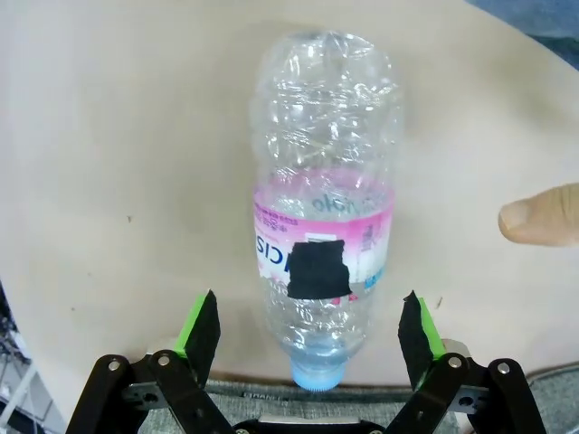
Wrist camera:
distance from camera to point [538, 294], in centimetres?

19.6 centimetres.

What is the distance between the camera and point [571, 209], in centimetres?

6.4 centimetres.

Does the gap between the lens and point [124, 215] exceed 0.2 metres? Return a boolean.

False

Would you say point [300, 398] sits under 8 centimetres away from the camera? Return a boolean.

False

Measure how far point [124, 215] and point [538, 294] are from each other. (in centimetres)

28.5 centimetres.

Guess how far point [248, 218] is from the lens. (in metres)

0.162 metres.

